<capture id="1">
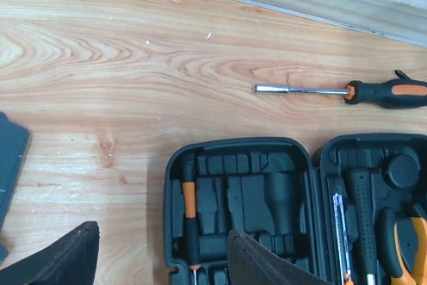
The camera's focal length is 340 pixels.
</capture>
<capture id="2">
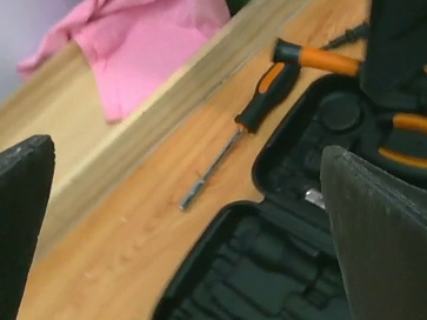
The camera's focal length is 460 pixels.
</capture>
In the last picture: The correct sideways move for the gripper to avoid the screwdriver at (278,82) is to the left.
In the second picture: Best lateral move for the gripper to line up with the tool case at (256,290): right.
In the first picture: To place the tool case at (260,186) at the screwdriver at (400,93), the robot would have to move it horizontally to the right in the image.
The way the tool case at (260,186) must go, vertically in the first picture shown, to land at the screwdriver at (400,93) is up.
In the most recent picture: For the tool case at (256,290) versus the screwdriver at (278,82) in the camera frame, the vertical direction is down.
